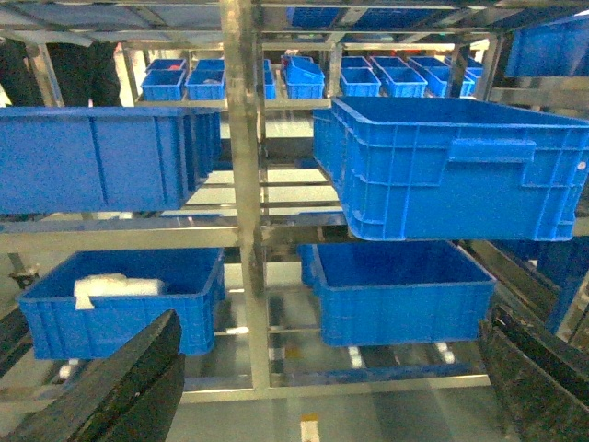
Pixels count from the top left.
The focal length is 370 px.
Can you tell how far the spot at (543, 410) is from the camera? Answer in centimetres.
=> It's 8.0cm away.
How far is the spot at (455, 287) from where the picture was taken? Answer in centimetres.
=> It's roughly 87.7cm from the lens.
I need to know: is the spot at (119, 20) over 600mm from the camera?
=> yes
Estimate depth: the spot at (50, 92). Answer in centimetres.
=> Roughly 110.1cm from the viewpoint.
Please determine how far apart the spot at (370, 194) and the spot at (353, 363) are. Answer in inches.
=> Around 21.1in, point to point.
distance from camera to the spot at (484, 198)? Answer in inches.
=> Roughly 19.5in.
